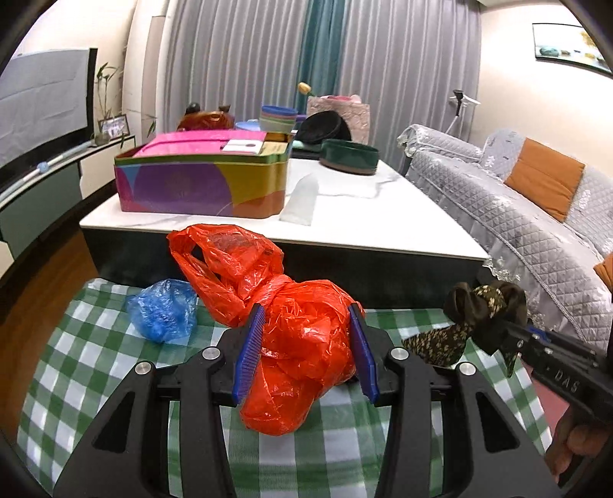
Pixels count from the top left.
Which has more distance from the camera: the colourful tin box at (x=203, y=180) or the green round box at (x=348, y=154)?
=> green round box
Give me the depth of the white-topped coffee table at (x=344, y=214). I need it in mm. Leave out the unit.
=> 307
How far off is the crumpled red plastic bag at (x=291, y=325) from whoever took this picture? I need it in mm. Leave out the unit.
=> 101
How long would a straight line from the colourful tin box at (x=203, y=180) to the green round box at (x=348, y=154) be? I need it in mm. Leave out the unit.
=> 355
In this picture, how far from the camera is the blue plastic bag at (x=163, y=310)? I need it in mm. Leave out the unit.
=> 213
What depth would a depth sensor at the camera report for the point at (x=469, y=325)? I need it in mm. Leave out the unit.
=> 144
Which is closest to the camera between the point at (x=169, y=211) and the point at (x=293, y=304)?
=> point at (x=293, y=304)
